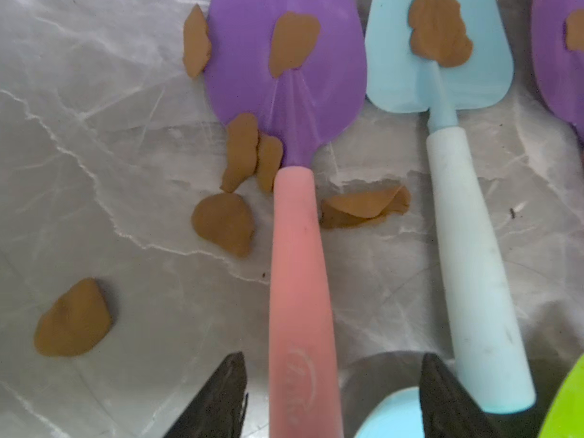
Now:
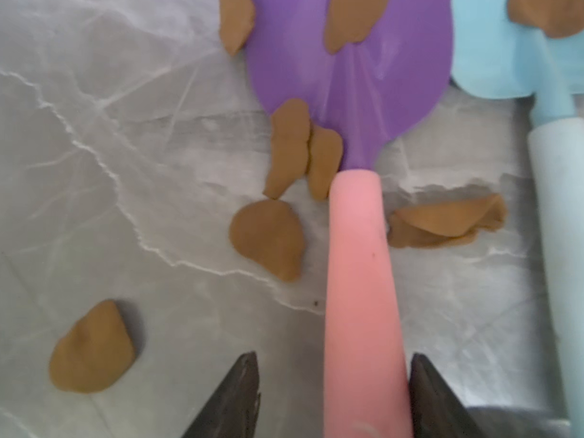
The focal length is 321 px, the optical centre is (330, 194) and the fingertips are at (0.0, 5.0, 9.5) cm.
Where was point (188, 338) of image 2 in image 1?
[157, 307]
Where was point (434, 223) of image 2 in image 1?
[353, 207]
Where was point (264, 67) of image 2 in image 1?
[220, 87]
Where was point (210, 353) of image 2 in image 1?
[175, 319]
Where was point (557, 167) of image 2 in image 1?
[441, 164]
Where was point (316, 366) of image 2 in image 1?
[263, 326]
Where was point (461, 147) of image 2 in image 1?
[378, 150]
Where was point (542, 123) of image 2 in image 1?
[434, 131]
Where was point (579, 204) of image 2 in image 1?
[456, 190]
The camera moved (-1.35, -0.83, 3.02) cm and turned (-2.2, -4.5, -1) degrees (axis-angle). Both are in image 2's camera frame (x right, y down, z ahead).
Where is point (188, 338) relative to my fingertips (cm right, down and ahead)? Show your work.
In image 1: (157, 307)
Lens distortion: small
Without the rotation = (157, 307) rotated by (2.2, 4.5, 1) degrees = (188, 287)
Shift in y = 287 - 338 = -51 px
Pixels from centre = 287 - 194 = 93 px
Depth = (focal length × move down - pixels from centre × move ahead) / shift = (321 × (-0.83) - 93 × 3.02) / (-51) = (-266.43 - 280.86) / (-51) = -547.29 / (-51) = 10.7 cm
Right of the camera ≈ -4.7 cm
Down from the camera ≈ 4.5 cm
Offset = (right, down, depth) - fingertips = (-4.7, 4.5, 10.7) - (0.0, 5.0, 9.5) = (-4.7, -0.5, 1.2) cm
Between the fingers? maybe
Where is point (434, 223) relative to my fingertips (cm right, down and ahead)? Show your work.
In image 1: (353, 207)
Lens distortion: small
Without the rotation = (353, 207) rotated by (2.2, 4.5, 1) degrees = (378, 195)
Shift in x = 378 - 434 = -56 px
Pixels from centre = 378 - 330 = 48 px
Depth = (focal length × move right - pixels from centre × move ahead) / shift = (321 × (-1.35) - 48 × 3.02) / (-56) = (-433.35 - 144.96) / (-56) = -578.31 / (-56) = 10.3 cm
Right of the camera = (x - centre x) × depth / focal length = (434 - 330) × 10.3 / 321 = 3.3 cm
Down from the camera = (y - centre y) × depth / focal length = (223 - 194) × 10.3 / 321 = 0.9 cm
Offset = (right, down, depth) - fingertips = (3.3, 0.9, 10.3) - (0.0, 5.0, 9.5) = (3.3, -4.1, 0.8) cm
Between the fingers? no
